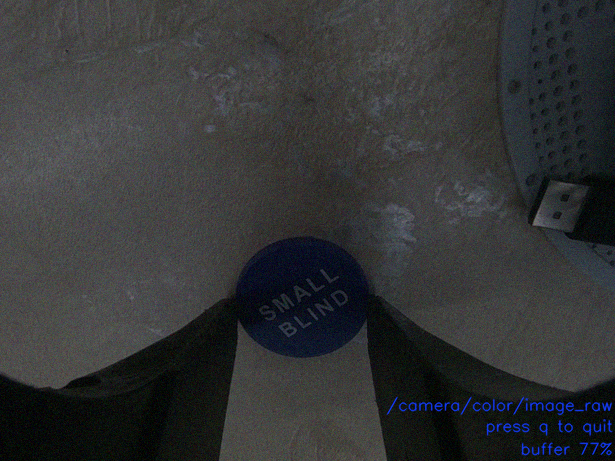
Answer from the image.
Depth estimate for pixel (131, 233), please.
Roughly 14 centimeters

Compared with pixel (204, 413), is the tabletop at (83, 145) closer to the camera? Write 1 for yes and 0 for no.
0

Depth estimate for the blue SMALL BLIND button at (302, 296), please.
Roughly 14 centimeters

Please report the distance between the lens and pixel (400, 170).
Roughly 13 centimeters

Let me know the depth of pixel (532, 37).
Roughly 12 centimeters

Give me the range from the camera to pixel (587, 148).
Roughly 13 centimeters

